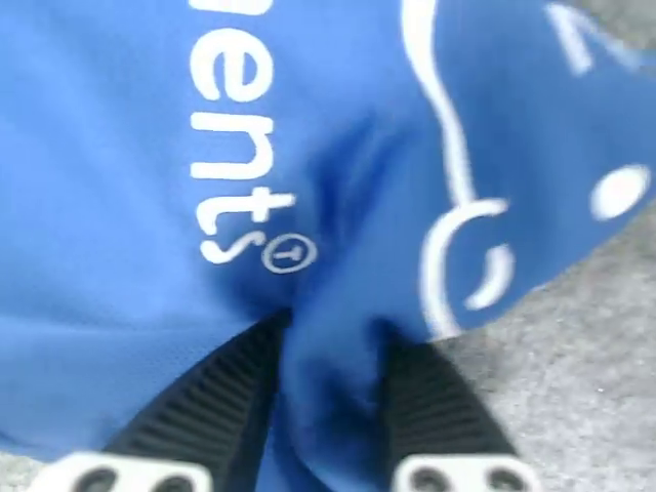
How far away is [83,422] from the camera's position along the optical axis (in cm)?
12.5

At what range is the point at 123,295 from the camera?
0.117 metres

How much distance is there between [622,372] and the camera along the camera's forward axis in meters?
0.119

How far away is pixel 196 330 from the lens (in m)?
0.124

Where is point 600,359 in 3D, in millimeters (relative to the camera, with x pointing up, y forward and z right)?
(-29, 118, 66)

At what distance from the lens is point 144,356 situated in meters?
0.124

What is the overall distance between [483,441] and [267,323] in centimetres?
5.8

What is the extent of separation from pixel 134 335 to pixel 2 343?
0.033 m

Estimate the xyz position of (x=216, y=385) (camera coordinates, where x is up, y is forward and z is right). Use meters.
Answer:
(-0.029, 0.097, -0.025)

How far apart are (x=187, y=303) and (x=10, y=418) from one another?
59 millimetres

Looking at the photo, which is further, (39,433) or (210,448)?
(39,433)

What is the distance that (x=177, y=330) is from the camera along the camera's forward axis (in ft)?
0.403

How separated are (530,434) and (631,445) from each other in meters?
0.029

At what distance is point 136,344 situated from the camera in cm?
12.3

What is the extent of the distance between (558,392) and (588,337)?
0.018 meters

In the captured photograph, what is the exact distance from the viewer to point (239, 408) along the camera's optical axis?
3.63 inches

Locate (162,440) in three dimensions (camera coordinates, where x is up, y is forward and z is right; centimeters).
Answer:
(-3.5, 8.3, -3.1)

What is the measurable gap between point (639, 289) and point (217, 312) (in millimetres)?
104

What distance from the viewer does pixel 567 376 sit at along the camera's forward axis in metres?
0.121

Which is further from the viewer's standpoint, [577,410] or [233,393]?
[577,410]

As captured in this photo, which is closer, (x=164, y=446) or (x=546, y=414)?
(x=164, y=446)
